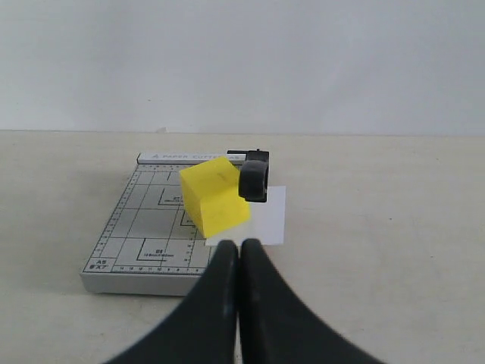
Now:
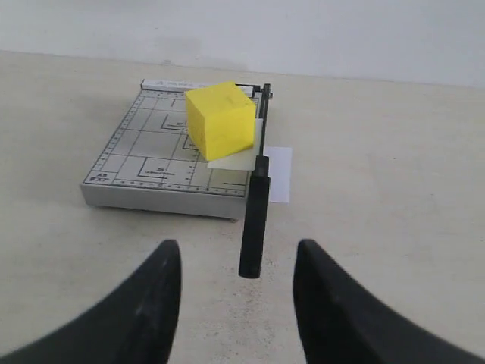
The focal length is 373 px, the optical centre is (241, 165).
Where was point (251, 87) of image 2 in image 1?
[245, 154]
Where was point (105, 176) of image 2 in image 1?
[105, 262]
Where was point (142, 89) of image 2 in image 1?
[139, 164]
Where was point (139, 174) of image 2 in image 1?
[138, 258]
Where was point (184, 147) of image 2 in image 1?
[182, 224]
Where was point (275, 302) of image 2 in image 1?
out of view
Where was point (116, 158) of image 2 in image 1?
[115, 242]
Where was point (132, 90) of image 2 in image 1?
[128, 162]
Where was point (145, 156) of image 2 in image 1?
[144, 237]
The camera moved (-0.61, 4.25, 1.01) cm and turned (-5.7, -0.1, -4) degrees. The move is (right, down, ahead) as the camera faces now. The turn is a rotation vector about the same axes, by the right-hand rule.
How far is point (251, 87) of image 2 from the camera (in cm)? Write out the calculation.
Same point in image 1: (245, 154)
Lens distortion: small
With the camera's turn undone = (245, 154) rotated by (5.7, 0.1, 4) degrees = (248, 117)
Shift in y = 117 - 87 = 30 px
Pixels from centre = 117 - 165 = -48 px
Depth = (focal length * move down - pixels from centre * move ahead) / shift = (373 * 4.25 - (-48) * 1.01) / 30 = (1585.25 - (-48.48)) / 30 = 1633.73 / 30 = 54.5 cm
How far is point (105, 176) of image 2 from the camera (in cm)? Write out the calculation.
Same point in image 1: (105, 262)
Lens distortion: small
With the camera's turn undone = (105, 262) rotated by (5.7, 0.1, 4) degrees = (103, 214)
Shift in y = 214 - 176 = 38 px
Pixels from centre = 214 - 165 = 49 px
Depth = (focal length * move down - pixels from centre * move ahead) / shift = (373 * 4.25 - 49 * 1.01) / 38 = (1585.25 - 49.49) / 38 = 1535.76 / 38 = 40.4 cm
